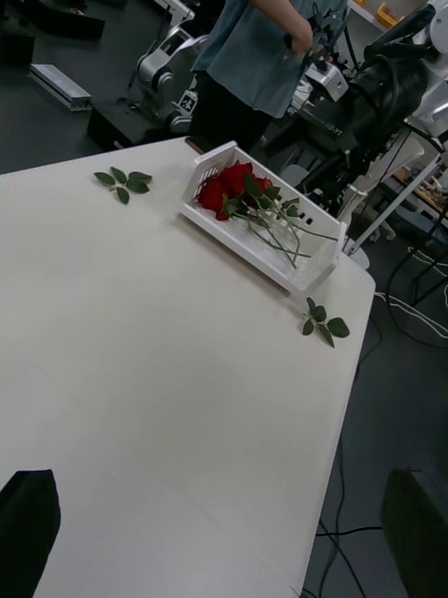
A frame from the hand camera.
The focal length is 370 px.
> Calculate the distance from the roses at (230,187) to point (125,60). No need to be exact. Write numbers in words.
three hundred fifty-seven centimetres
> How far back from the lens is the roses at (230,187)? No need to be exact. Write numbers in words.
eighty-seven centimetres
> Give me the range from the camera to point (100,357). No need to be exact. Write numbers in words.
forty-nine centimetres
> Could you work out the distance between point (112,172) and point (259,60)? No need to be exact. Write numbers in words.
eighty-two centimetres
